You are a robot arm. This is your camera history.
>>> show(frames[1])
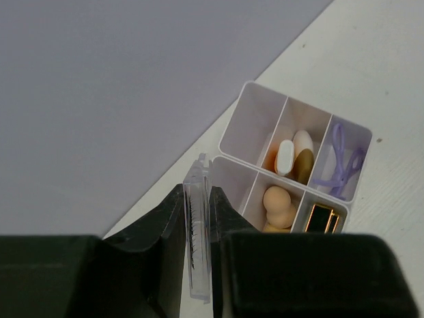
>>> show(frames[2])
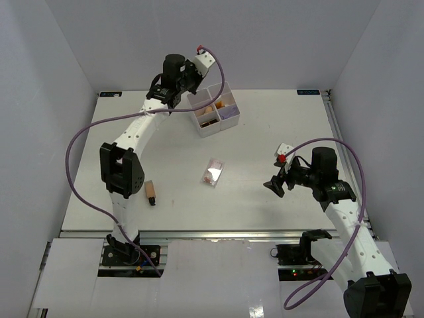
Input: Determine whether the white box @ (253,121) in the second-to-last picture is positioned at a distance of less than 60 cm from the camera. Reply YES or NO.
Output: YES
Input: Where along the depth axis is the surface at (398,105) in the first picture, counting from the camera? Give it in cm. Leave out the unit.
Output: 37.2
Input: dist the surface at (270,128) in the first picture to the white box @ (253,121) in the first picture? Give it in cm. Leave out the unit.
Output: 6.5
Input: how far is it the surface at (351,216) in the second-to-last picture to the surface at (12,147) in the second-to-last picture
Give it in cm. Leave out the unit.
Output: 41.0
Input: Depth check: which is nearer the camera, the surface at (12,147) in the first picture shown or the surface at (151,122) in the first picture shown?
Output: surface at (12,147) in the first picture shown
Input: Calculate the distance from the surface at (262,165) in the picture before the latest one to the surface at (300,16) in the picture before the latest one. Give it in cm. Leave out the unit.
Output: 29.8
